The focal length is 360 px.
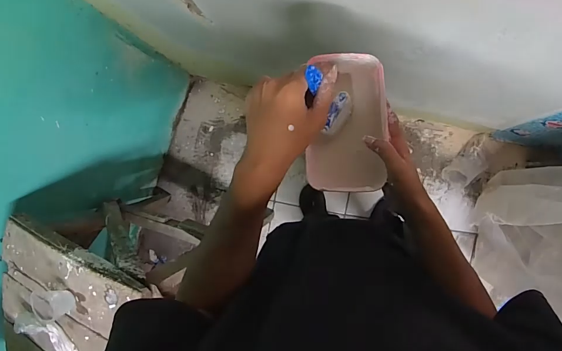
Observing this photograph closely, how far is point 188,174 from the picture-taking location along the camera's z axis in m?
1.66

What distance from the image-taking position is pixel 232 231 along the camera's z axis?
15.68 inches

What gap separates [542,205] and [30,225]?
1.34 m

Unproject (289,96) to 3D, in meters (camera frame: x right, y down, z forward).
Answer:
(0.009, -0.081, 0.362)

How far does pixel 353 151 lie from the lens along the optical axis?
0.51m

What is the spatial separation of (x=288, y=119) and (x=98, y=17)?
31.79 inches

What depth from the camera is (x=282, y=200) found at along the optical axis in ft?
5.10

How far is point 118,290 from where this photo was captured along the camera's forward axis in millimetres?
647

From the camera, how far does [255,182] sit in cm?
39.2

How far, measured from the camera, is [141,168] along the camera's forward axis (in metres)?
1.42

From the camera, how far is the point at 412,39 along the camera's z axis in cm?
67.8

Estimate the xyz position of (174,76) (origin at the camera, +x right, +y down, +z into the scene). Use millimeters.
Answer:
(-446, -407, 1428)

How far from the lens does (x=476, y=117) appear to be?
109.9 cm

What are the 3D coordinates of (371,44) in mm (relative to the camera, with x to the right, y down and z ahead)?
(206, -290, 760)

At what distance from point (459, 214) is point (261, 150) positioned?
4.343ft

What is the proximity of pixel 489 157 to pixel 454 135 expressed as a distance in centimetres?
19.4
